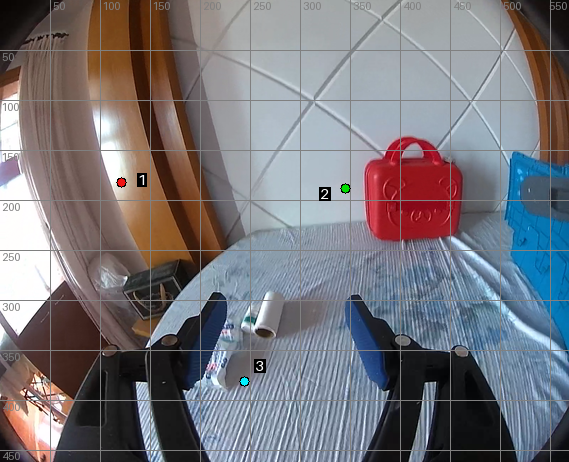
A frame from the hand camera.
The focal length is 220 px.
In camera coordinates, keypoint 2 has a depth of 71.5 centimetres.
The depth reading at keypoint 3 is 33.0 centimetres.
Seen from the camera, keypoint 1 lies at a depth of 66.9 centimetres.
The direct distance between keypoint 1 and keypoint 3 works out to 82.5 centimetres.
